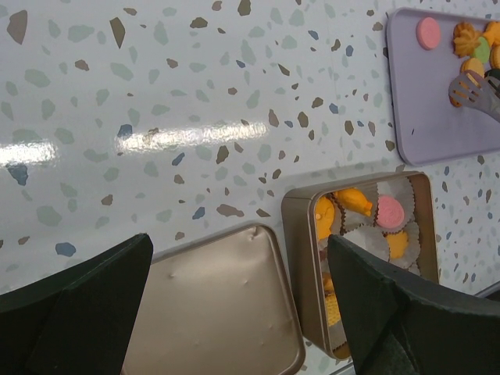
### Tell me where the lid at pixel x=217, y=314 is, measured from the fingertips: x, y, z in inches, camera axes x right, y down, z forward.
[-1.2, 4.2, 6.7]

